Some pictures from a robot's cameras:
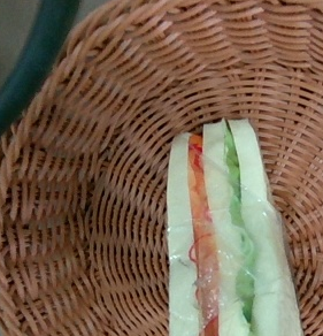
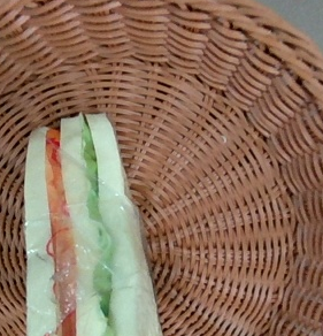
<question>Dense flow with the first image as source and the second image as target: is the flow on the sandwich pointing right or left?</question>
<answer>left</answer>
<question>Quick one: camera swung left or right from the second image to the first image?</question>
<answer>left</answer>
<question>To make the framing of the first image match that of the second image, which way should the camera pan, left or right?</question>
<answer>right</answer>
